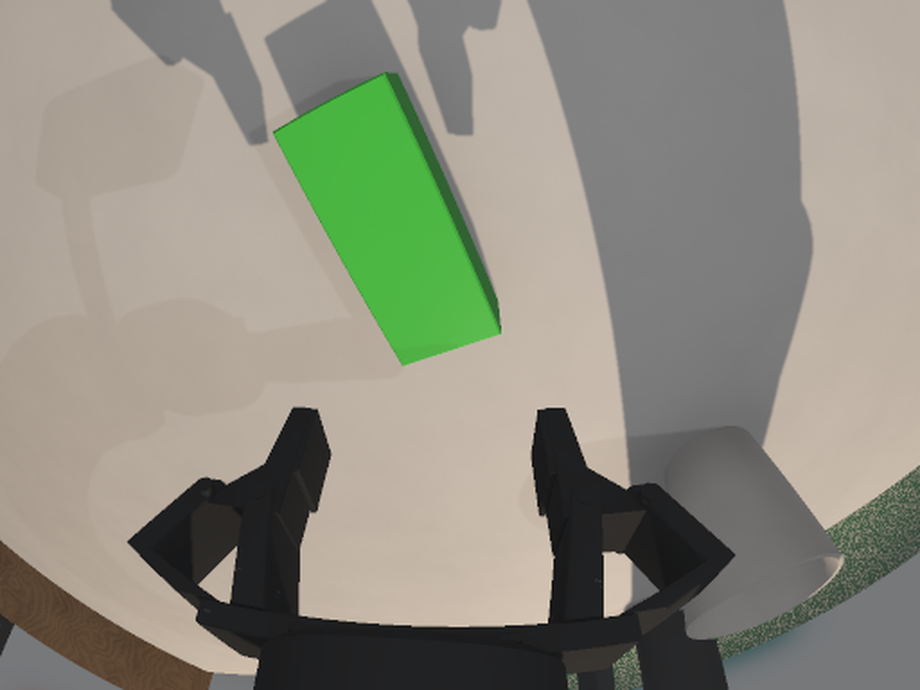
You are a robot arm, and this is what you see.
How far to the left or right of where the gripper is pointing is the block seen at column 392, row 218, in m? 0.01 m to the left
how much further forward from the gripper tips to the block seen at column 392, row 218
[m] 0.04 m
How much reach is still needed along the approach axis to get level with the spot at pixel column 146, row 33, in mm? 70 mm
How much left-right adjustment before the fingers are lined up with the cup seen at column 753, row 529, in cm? 13 cm to the right
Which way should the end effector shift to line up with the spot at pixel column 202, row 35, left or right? left
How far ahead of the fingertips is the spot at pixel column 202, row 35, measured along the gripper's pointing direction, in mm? 69 mm
